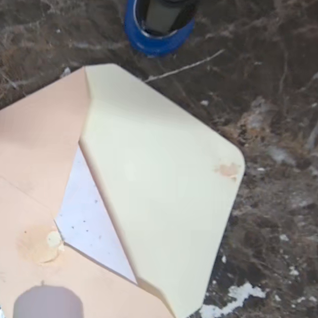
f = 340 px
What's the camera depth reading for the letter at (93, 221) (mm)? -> Its depth is about 213 mm.
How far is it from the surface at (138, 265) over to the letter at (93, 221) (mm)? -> Around 40 mm.
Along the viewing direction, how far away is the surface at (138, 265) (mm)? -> 223 mm.
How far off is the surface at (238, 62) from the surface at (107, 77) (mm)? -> My estimate is 72 mm.
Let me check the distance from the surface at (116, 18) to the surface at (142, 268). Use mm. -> Roughly 142 mm in a straight line.
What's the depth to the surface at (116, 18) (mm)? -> Roughly 208 mm.
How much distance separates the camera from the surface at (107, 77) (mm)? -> Around 202 mm.
